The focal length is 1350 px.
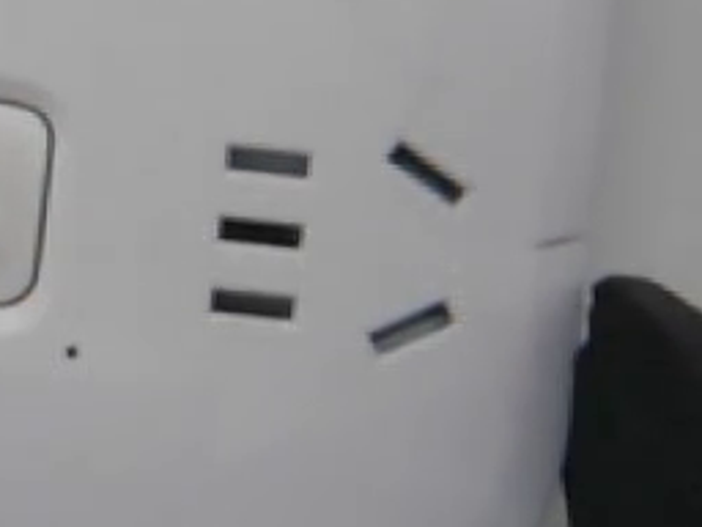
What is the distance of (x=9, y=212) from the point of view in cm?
11.2

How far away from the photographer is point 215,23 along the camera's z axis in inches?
4.37

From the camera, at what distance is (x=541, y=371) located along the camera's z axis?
0.12 metres

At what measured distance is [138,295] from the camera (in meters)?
0.11

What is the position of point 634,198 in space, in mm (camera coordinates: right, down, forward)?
(30, -7, 152)

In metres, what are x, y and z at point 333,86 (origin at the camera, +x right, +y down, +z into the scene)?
(-0.001, -0.015, 0.113)

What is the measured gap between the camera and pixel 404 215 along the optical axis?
0.380 ft

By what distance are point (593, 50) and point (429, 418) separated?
35mm

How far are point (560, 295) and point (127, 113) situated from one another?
1.60 inches

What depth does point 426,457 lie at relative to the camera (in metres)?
0.12

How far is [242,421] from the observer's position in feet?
0.38

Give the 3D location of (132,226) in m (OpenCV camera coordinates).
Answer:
(-0.018, -0.003, 0.112)

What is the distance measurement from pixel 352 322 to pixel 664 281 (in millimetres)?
50

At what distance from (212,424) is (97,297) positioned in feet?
0.05

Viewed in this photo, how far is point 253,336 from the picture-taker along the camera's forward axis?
11.5 cm

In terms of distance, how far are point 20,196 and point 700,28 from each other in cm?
8.0

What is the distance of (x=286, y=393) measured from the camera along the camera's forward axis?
0.12 meters
